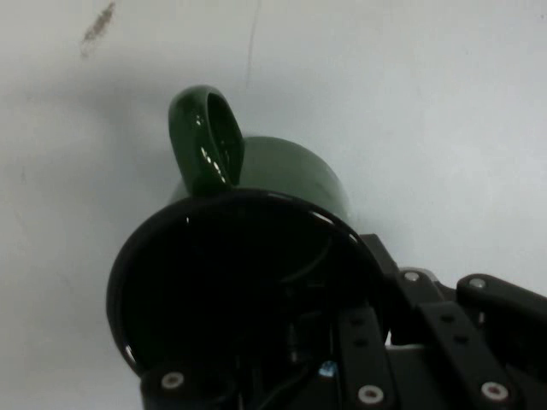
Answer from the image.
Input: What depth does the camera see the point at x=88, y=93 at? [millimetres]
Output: 236 mm
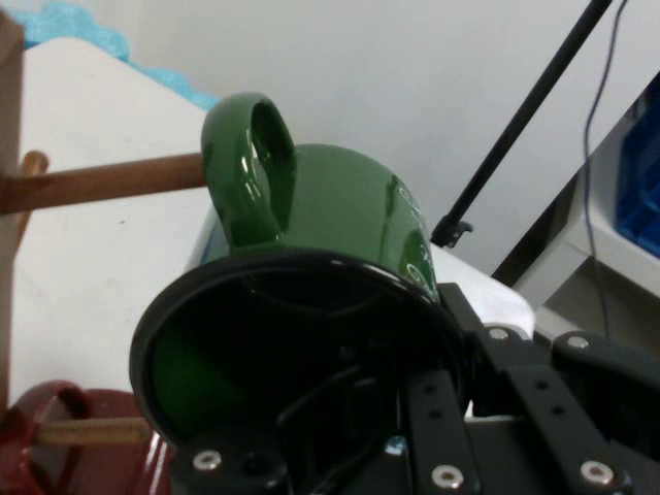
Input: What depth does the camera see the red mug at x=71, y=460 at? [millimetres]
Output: 257 mm
